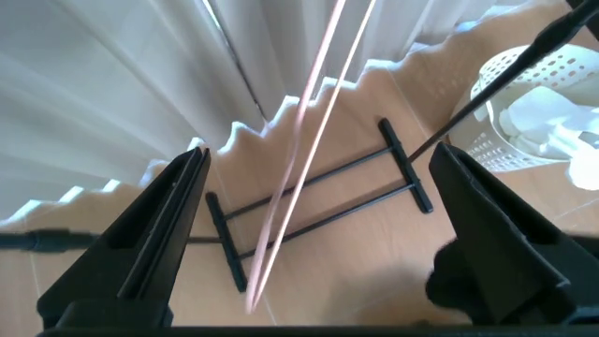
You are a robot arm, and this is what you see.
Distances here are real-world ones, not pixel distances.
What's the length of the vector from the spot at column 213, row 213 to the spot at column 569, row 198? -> 52.8 in.
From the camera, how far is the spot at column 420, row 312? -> 42.2 in.
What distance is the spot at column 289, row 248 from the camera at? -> 45.8 in.
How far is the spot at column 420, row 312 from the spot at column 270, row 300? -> 21.3 in.
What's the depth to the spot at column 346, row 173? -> 47.7 in.
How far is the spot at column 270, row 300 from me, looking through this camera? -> 44.2 in.
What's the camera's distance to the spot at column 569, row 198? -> 44.2 in.
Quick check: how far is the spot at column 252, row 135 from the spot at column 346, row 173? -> 16.5 in.
